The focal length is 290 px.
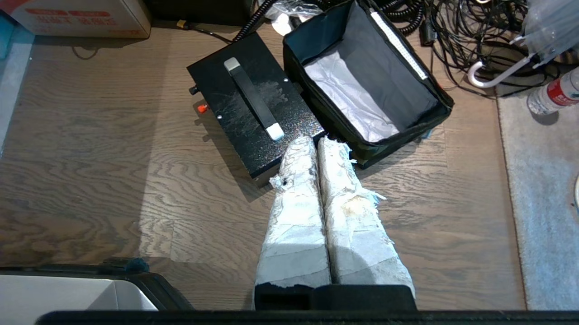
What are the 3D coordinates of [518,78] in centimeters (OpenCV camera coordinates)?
(59.1, -21.8, 73.0)

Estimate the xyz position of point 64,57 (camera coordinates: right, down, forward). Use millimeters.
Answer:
(-583, -280, 760)

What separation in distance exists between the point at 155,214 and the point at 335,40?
59.8cm

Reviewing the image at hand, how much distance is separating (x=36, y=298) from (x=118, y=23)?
2.032 ft

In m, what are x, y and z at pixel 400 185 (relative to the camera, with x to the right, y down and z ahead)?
(0.260, 0.051, 0.671)

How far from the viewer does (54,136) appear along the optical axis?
70.8 cm

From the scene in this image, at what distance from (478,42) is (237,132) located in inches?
26.62

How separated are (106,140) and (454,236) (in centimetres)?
84.7

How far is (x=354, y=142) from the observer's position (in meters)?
0.560

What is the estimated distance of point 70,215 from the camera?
66.3 cm

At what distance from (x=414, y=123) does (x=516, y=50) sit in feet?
1.194

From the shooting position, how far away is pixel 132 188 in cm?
67.5

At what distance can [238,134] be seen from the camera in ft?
1.819

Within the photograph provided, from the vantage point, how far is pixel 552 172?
0.694 meters

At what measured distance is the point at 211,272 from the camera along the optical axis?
632mm

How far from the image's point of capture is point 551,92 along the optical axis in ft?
2.157

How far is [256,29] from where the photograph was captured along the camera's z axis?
30.30 inches

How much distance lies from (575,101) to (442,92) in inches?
13.44
